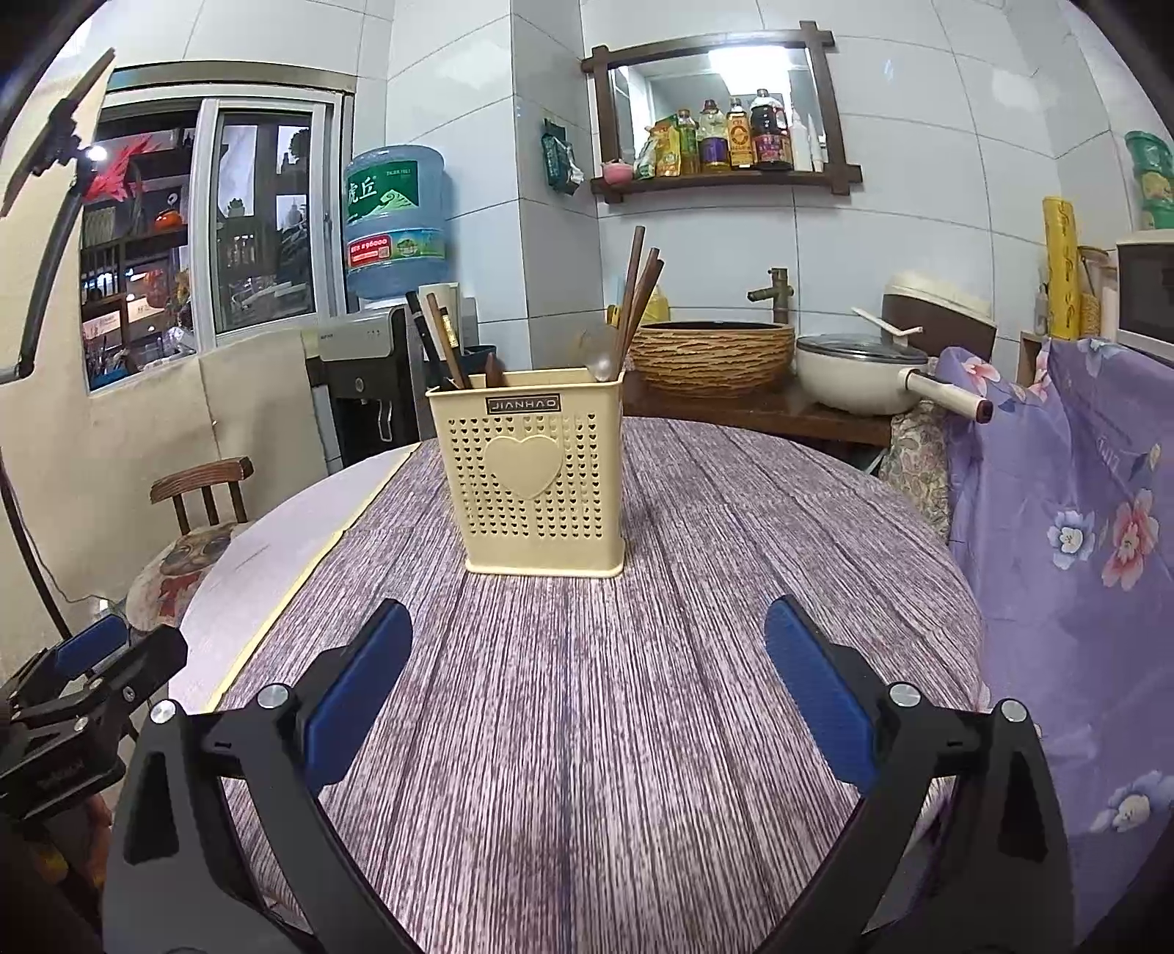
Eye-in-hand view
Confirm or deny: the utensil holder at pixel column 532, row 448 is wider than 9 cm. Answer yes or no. Yes.
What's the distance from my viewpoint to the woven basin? Somewhere near 83.2 cm.
